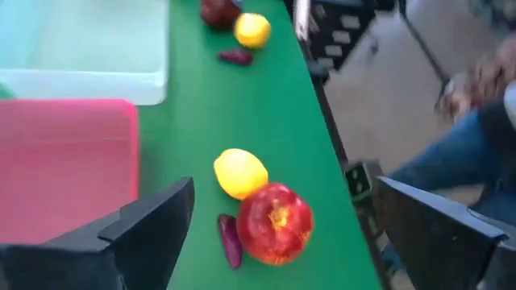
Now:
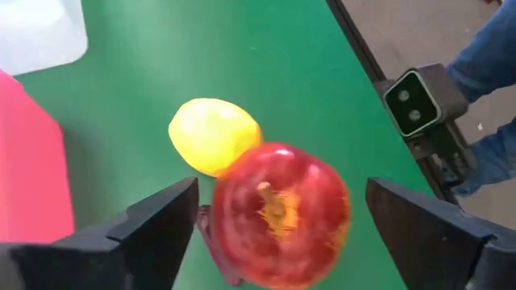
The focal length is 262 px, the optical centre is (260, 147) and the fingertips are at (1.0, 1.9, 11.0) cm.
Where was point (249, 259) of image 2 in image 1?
[259, 239]
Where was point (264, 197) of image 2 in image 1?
[274, 207]
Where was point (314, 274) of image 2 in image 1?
[289, 253]
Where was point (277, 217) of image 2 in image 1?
[275, 221]
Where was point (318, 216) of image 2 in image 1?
[297, 224]
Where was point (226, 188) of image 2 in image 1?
[251, 200]
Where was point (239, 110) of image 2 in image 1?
[257, 161]
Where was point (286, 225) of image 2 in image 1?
[280, 225]
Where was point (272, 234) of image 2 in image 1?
[273, 227]
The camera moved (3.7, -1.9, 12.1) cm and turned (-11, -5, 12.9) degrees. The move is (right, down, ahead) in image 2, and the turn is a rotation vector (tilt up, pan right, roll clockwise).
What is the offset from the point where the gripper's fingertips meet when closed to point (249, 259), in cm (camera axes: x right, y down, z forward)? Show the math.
Match in image 1: (259, 239)
Lens distortion: small
With the camera's turn undone = (259, 239) rotated by (11, 5, -12.9) degrees = (296, 182)
Shift in y = 182 - 259 = -77 px
Pixels from centre = 182 - 147 = 35 px
Depth = (focal length · move down - pixels from centre · move ahead) / shift = (262 · (-1.9) - 35 · 12.1) / (-77) = (-497.8 - 423.5) / (-77) = -921.3 / (-77) = 12.0 cm
Right of the camera = (x - centre x) · depth / focal length = (249 - 260) · 12.0 / 262 = -0.5 cm
Down from the camera = (y - centre y) · depth / focal length = (259 - 147) · 12.0 / 262 = 5.1 cm
From the fingertips = (right, down, depth) - fingertips = (-0.5, 5.1, 12.0) - (1.0, 1.9, 11.0) = (-1.5, 3.2, 1.0) cm
Is that point where the fingertips would close? no
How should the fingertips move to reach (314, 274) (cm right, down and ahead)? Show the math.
Match in image 1: (289, 253)
Lens distortion: small
With the camera's turn undone = (289, 253) rotated by (11, 5, -12.9) degrees = (327, 189)
Shift in y = 189 - 274 = -85 px
Pixels from centre = 189 - 147 = 42 px
Depth = (focal length · move down - pixels from centre · move ahead) / shift = (262 · (-1.9) - 42 · 12.1) / (-85) = (-497.8 - 508.2) / (-85) = -1006 / (-85) = 11.8 cm
Right of the camera = (x - centre x) · depth / focal length = (314 - 260) · 11.8 / 262 = 2.4 cm
Down from the camera = (y - centre y) · depth / focal length = (274 - 147) · 11.8 / 262 = 5.7 cm
From the fingertips = (right, down, depth) - fingertips = (2.4, 5.7, 11.8) - (1.0, 1.9, 11.0) = (1.4, 3.8, 0.8) cm
Is that point where the fingertips would close? no
